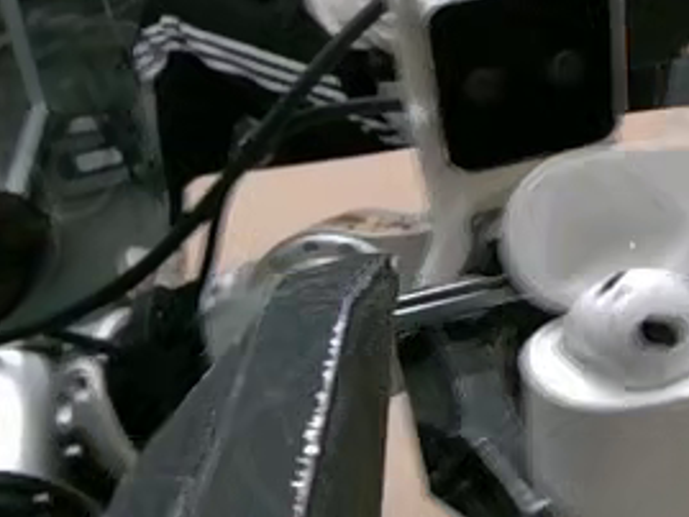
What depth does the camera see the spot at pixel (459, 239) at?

about 0.211 m

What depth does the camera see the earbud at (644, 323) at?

about 0.157 m

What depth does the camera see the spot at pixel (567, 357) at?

about 0.164 m

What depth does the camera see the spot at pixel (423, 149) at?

about 0.210 m

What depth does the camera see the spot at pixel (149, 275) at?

about 0.334 m

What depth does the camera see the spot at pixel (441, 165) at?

about 0.205 m

